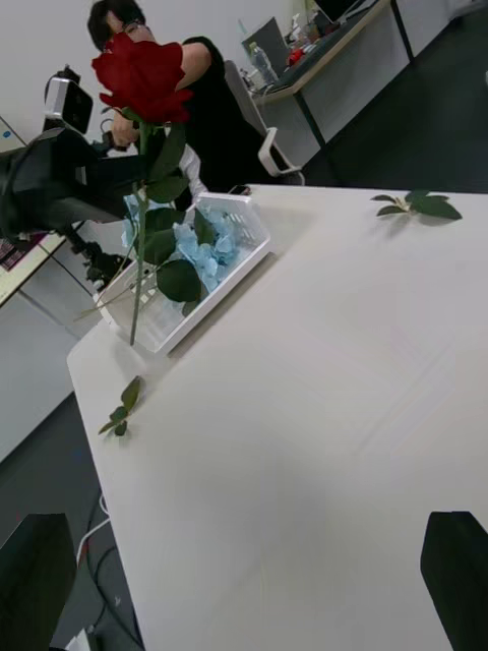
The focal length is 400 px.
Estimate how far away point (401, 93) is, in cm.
284.2
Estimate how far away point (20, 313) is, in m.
2.288
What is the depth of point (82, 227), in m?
2.298
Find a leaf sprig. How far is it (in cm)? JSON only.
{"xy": [422, 201], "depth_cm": 64.0}
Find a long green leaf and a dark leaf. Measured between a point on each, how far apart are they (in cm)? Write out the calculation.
Long green leaf: pixel (167, 190), depth ~ 41.7 cm
Dark leaf: pixel (182, 281), depth ~ 82.1 cm
Difference across the image ~ 6.4 cm
Depth difference = 82.1 - 41.7 = 40.4 cm
Distance = sqrt(difference across the image**2 + depth difference**2) = sqrt(6.4**2 + 40.4**2) = 40.9 cm
